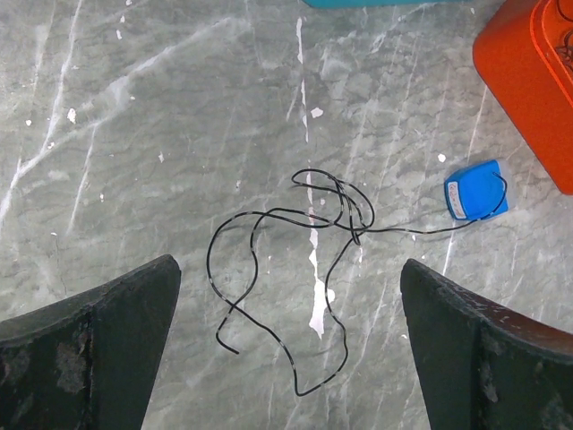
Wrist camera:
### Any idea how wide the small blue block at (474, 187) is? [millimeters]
49 mm

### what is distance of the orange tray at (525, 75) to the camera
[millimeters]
297 mm

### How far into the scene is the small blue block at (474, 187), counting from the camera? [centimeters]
29.3 cm

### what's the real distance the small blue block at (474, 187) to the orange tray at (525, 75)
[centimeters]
9.7 cm

